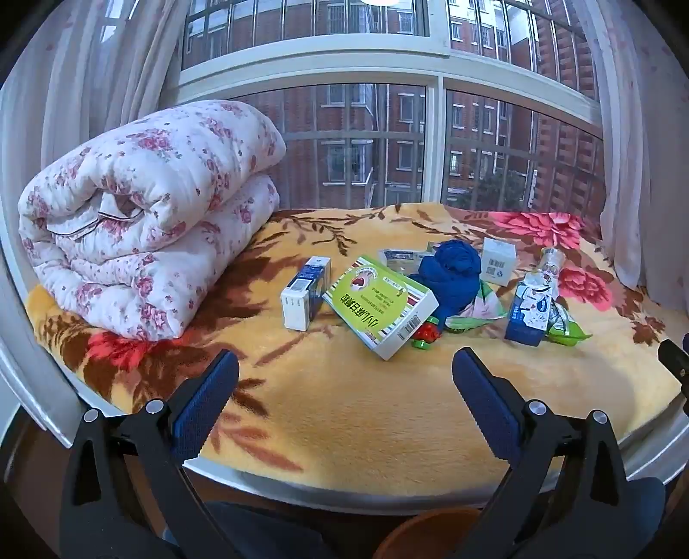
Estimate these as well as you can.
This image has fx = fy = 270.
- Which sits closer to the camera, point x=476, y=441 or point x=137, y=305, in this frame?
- Point x=476, y=441.
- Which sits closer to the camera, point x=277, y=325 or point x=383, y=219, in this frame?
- Point x=277, y=325.
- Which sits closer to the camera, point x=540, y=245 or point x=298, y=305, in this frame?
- Point x=298, y=305.
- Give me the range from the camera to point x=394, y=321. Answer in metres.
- 0.262 m.
